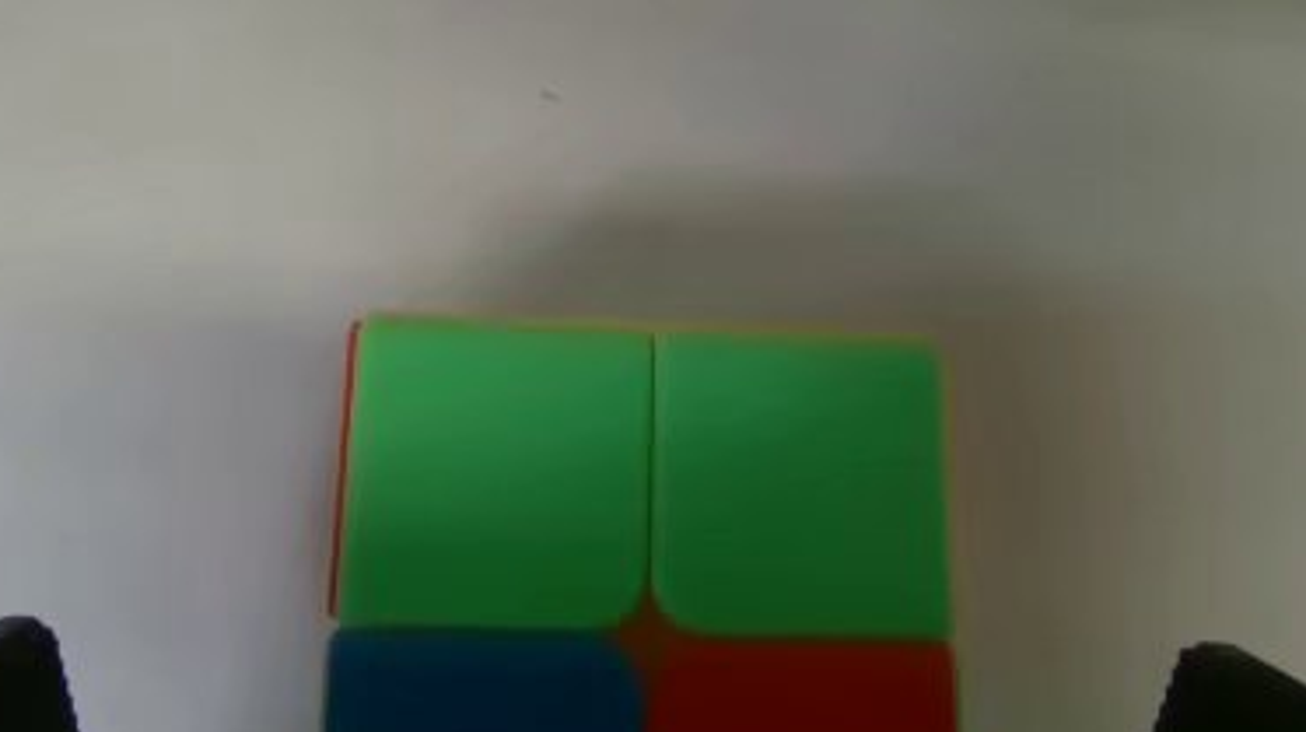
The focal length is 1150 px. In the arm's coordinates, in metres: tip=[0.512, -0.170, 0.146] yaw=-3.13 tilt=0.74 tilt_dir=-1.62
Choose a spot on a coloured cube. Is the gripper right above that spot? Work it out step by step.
Coloured cube: at (628, 502)
Where the gripper would land: (617, 654)
Offset right in the picture ~ 0.000 m
Offset up in the picture ~ 0.013 m
Picture right, in the arm's axes = (cos(yaw), sin(yaw)) = (cos(-3.13), sin(-3.13)) = (-1.000, -0.012)
Picture up, in the arm's axes = (-sin(yaw), cos(yaw)) = (0.012, -1.000)
Move = offset right * picture right + offset up * picture up = 0.000 * (-1.000, -0.012) + 0.013 * (0.012, -1.000) = (0.000, -0.013) m
Goal = tip + move = (0.512, -0.170) + (0.000, -0.013) = (0.512, -0.183) m
Length of the move = sqrt(0.000**2 + (-0.013)**2) = 0.013 m
Lined up (within 0.02 m)? 0.013 < 0.02, so yes
